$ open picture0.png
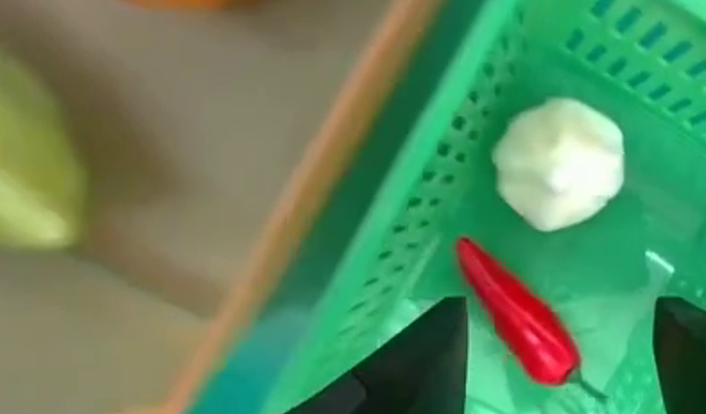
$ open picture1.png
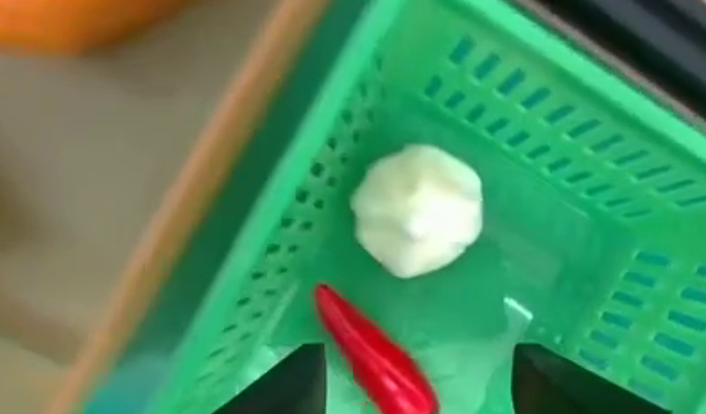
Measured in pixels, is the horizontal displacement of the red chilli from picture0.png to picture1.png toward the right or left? left
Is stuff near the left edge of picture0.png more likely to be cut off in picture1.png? yes
